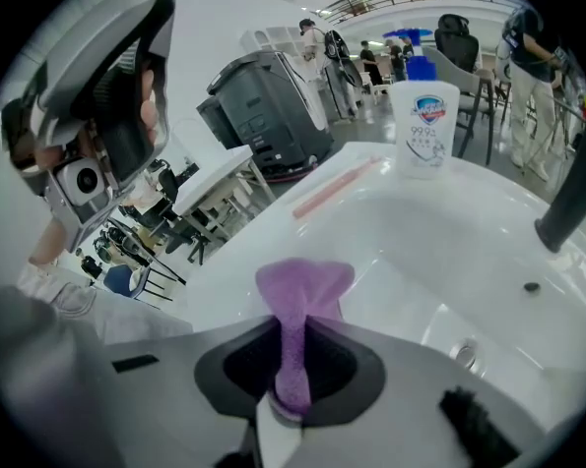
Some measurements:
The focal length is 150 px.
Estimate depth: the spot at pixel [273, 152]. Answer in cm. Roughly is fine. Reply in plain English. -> Seen from the camera, the spot at pixel [273, 152] lies at a depth of 111 cm.
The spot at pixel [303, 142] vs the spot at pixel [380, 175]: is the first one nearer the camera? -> Nope
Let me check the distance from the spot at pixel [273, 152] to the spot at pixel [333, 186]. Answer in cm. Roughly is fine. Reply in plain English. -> The distance of the spot at pixel [273, 152] from the spot at pixel [333, 186] is about 109 cm.
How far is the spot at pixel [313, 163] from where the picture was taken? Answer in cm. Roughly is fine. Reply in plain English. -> The spot at pixel [313, 163] is at a depth of 119 cm.
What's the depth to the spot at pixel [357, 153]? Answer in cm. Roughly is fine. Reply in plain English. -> Seen from the camera, the spot at pixel [357, 153] lies at a depth of 24 cm.
